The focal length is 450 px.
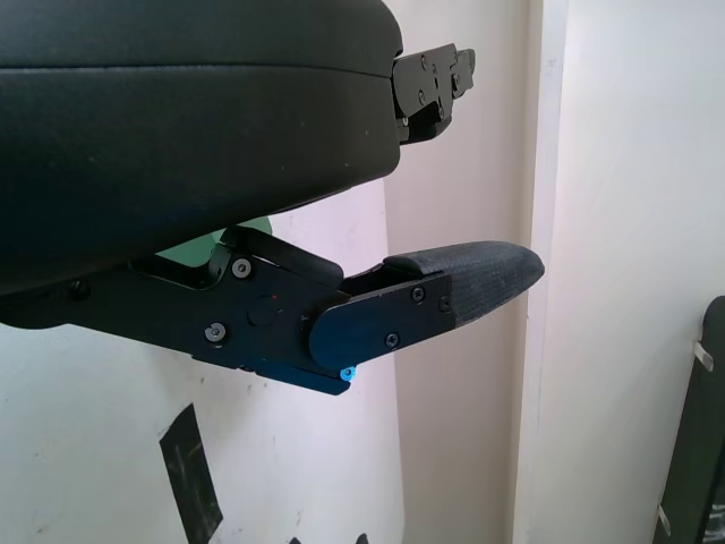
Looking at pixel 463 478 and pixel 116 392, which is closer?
pixel 116 392

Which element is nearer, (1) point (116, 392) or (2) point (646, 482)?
(1) point (116, 392)

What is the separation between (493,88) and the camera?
559mm

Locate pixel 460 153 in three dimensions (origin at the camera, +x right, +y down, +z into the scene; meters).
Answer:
(0.132, -0.152, 0.592)

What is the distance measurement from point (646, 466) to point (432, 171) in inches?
23.18

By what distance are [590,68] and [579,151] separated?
9.7cm

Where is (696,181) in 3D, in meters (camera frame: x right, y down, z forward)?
(0.424, -0.109, 0.557)

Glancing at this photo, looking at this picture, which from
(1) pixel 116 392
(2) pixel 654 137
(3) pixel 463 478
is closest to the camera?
(1) pixel 116 392

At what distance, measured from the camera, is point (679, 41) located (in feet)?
1.678

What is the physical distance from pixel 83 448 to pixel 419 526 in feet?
2.641

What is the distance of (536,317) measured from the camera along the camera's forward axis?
605 millimetres

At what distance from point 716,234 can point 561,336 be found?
0.235 m

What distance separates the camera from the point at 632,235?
0.588 meters

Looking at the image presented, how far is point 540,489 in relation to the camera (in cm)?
75.2

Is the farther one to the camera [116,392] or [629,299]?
[629,299]

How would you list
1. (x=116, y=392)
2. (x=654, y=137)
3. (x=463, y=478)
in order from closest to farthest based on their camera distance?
1. (x=116, y=392)
2. (x=654, y=137)
3. (x=463, y=478)

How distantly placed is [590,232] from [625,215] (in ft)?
0.156

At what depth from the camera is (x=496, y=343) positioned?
0.667 metres

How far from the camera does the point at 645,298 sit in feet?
2.016

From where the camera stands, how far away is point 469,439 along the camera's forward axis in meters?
0.736

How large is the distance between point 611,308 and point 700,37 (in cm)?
34.5

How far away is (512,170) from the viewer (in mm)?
588

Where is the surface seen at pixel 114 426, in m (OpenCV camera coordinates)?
(-0.103, 0.066, 0.184)
